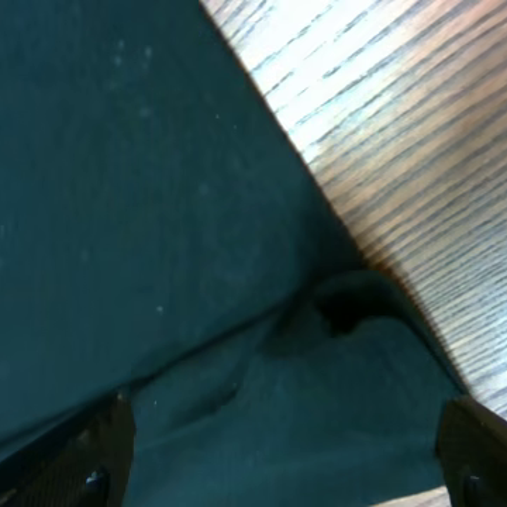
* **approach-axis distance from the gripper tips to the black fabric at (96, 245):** 4.9 in
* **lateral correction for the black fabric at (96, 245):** Left
